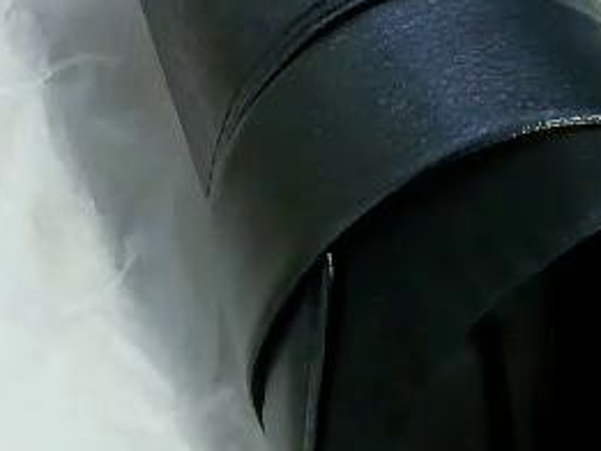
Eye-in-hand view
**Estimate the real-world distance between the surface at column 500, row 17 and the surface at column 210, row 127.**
About 0.044 metres apart.

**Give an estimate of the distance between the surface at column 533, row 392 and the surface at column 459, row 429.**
Around 0.015 metres.

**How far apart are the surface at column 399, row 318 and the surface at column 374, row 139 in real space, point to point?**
0.020 metres

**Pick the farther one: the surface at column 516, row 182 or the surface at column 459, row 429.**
The surface at column 459, row 429 is farther.

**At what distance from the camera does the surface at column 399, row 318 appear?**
Somewhere near 0.089 metres.

